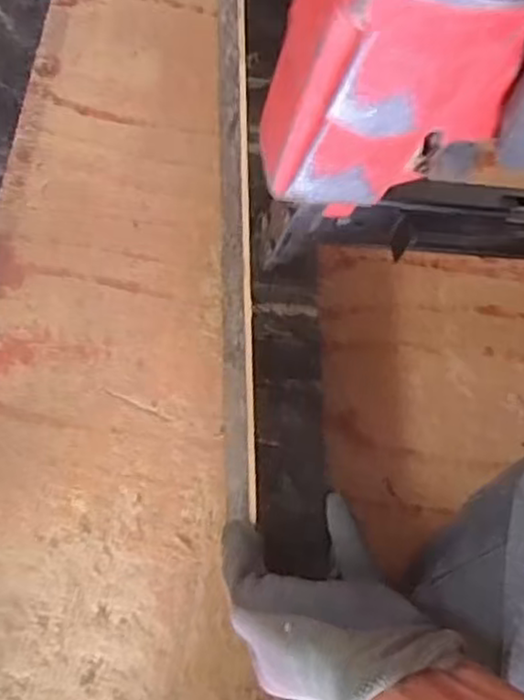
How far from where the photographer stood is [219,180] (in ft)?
1.705

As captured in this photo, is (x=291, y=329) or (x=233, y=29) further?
(x=233, y=29)

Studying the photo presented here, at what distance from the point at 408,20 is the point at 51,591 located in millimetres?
393

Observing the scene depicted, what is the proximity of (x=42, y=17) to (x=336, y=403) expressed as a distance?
1.195ft

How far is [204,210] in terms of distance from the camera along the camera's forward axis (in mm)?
516

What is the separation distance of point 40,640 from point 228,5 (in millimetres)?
467

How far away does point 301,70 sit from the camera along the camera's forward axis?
29.0 centimetres

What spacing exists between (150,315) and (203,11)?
9.74 inches

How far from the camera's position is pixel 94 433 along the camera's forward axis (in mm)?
479

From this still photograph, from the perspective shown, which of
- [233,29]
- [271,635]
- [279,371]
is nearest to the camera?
[271,635]

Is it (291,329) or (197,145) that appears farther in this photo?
(197,145)

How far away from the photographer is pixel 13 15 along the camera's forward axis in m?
0.506

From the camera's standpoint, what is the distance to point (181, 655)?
46.0 cm

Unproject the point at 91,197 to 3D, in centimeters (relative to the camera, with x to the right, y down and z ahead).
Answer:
(-12.5, -11.2, 50.6)

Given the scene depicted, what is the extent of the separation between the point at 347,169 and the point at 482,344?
0.807ft

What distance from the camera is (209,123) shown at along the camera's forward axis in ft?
1.725

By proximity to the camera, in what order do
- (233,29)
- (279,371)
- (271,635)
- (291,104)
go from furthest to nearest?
(233,29) > (279,371) > (271,635) > (291,104)

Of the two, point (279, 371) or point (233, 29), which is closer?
point (279, 371)

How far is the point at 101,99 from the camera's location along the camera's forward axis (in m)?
0.520

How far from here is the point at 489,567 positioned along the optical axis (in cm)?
41.6

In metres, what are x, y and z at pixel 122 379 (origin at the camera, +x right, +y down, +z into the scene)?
(-0.097, 0.020, 0.486)

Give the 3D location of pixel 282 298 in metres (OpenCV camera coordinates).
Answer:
(0.012, -0.033, 0.451)

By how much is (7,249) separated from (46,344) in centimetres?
7.4
